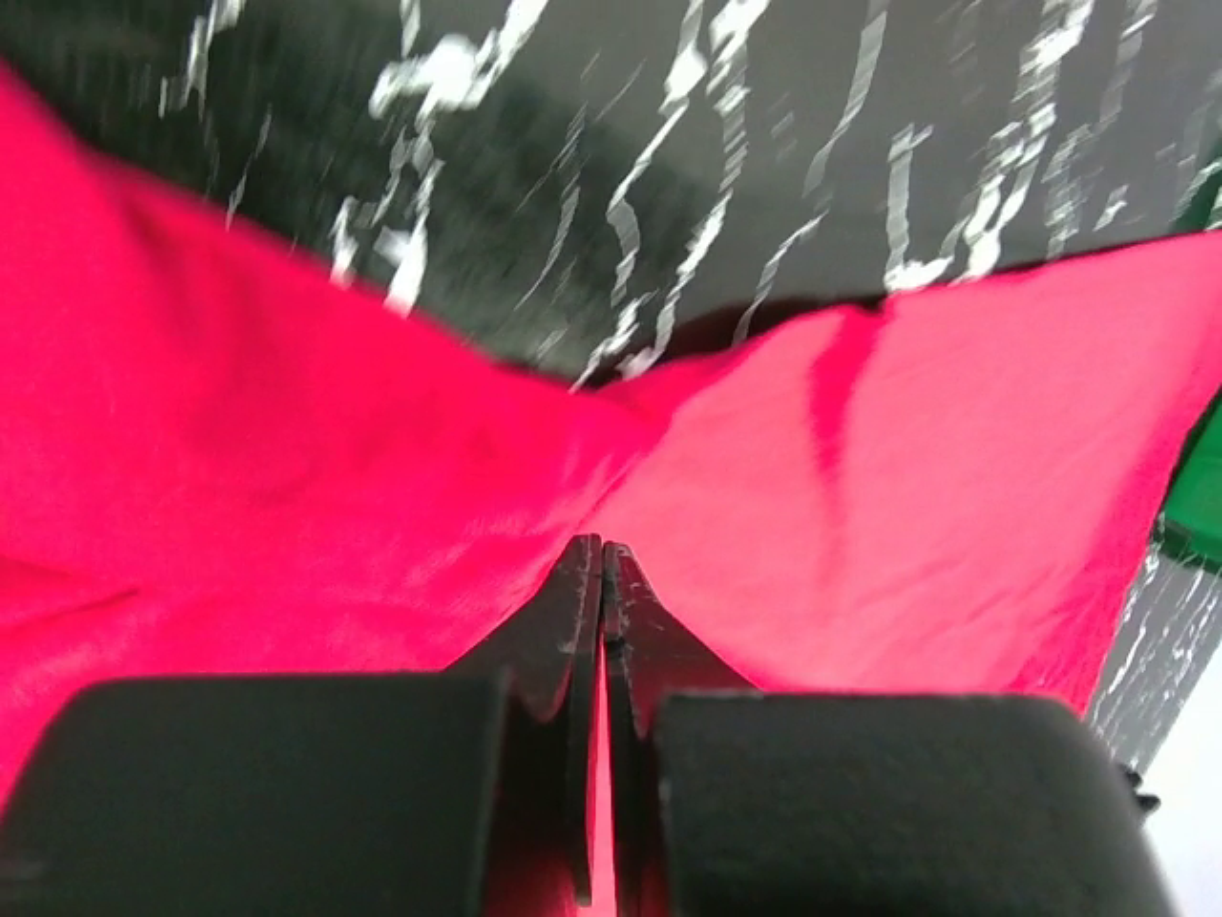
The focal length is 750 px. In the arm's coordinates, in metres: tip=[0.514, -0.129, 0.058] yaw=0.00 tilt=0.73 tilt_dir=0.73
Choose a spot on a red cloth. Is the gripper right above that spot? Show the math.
Red cloth: at (264, 476)
Going straight down, the gripper lands at: (535, 507)
Error right in the picture ≈ -0.055 m
Error up in the picture ≈ 0.019 m
Picture right, in the arm's axes = (cos(yaw), sin(yaw)) = (cos(0.00), sin(0.00)) = (1.000, 0.000)
Picture up, in the arm's axes = (-sin(yaw), cos(yaw)) = (0.000, 1.000)
Move = error right × picture right + error up × picture up = -0.055 × (1.000, 0.000) + 0.019 × (0.000, 1.000) = (-0.055, 0.019) m
Target = tip + move = (0.514, -0.129) + (-0.055, 0.019) = (0.459, -0.110) m
Length of the move = √((-0.055)² + 0.019²) = 0.058 m
Lined up (within 0.02 m)? 0.058 ≥ 0.02, so no
